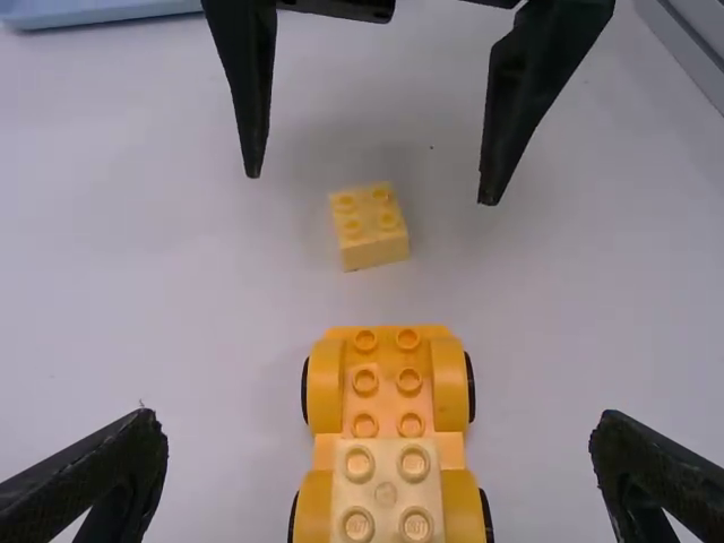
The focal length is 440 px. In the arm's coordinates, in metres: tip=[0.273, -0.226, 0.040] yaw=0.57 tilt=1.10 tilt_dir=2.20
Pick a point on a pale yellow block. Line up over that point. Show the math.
Pale yellow block: at (386, 480)
Spot straight below the gripper: (391, 476)
Error right in the image ~ -0.002 m
Error up in the image ~ -0.001 m
Image right, in the arm's axes = (cos(yaw), sin(yaw)) = (cos(0.57), sin(0.57)) = (0.842, 0.540)
Image up, in the arm's axes = (-sin(yaw), cos(yaw)) = (-0.540, 0.842)
Move = error right * image right + error up * image up = -0.002 * (0.842, 0.540) + (-0.001) * (-0.540, 0.842) = (-0.001, -0.002) m
Goal = tip + move = (0.273, -0.226) + (-0.001, -0.002) = (0.272, -0.228) m
Length of the move = sqrt((-0.001)**2 + (-0.002)**2) = 0.002 m
Lined up already (within 0.02 m)? 0.002 < 0.02, so yes
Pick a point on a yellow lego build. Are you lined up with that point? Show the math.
Yellow lego build: at (370, 229)
Spot straight below the gripper: (391, 476)
Error right in the image ~ -0.008 m
Error up in the image ~ 0.111 m
Image right, in the arm's axes = (cos(yaw), sin(yaw)) = (cos(0.57), sin(0.57)) = (0.842, 0.540)
Image up, in the arm's axes = (-sin(yaw), cos(yaw)) = (-0.540, 0.842)
Move = error right * image right + error up * image up = -0.008 * (0.842, 0.540) + 0.111 * (-0.540, 0.842) = (-0.067, 0.089) m
Goal = tip + move = (0.273, -0.226) + (-0.067, 0.089) = (0.206, -0.137) m
Length of the move = sqrt((-0.067)**2 + 0.089**2) = 0.111 m
Lined up (within 0.02 m)? 0.111 >= 0.02, so no
